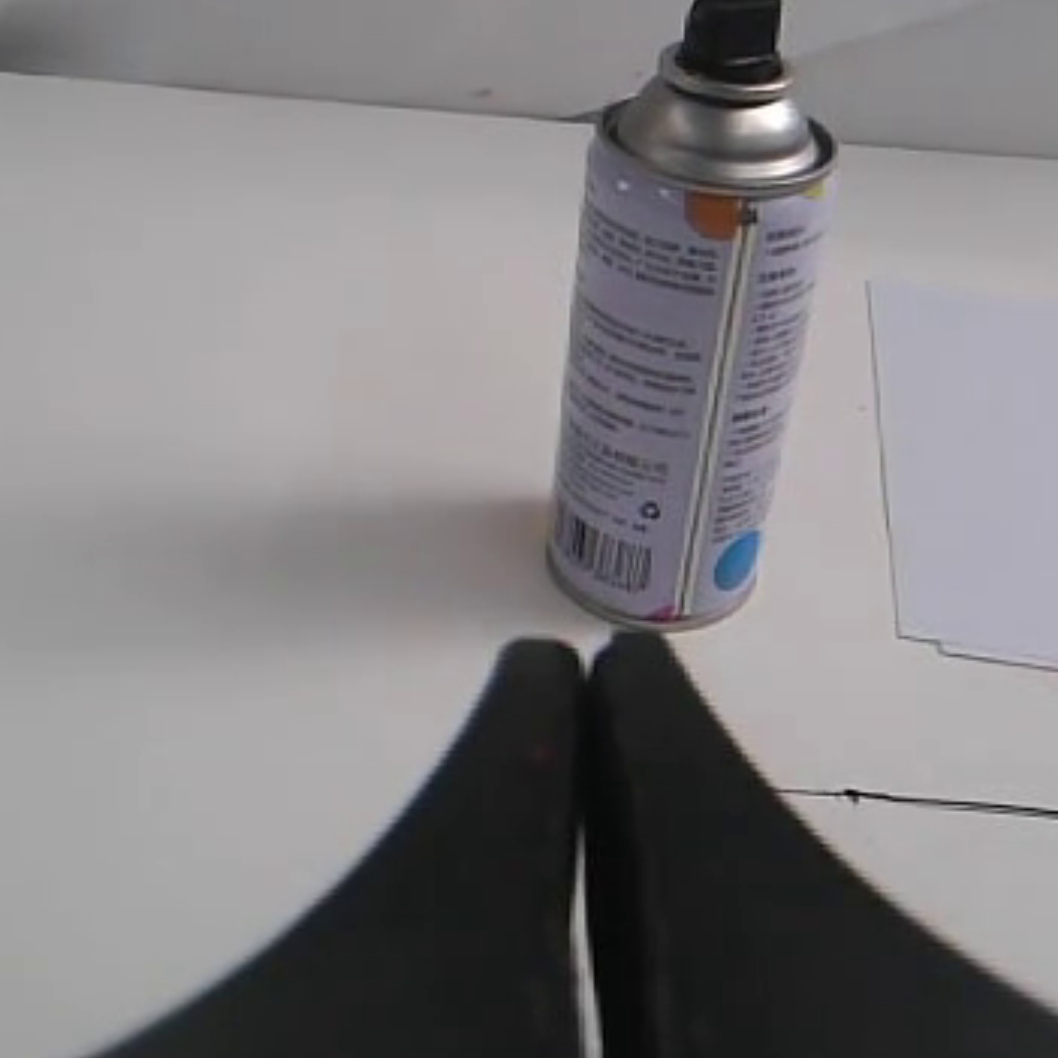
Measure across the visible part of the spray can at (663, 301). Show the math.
Real span: about 5.6 cm
Edge pixels: (574, 287), (806, 325)
Apparent span = sqrt((806 - 574)^2 + (325 - 287)^2) = 235 px
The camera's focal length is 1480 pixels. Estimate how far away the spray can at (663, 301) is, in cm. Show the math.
Depth = focal length * real span / apparent span = 1480 * 5.6 / 235 = 35.3 cm
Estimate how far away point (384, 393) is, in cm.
48.5
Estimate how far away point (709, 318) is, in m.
0.34
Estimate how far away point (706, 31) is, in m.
0.33
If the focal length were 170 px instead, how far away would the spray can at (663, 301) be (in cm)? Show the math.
Depth = focal length * real span / apparent span = 170 * 5.6 / 235 = 4.1 cm
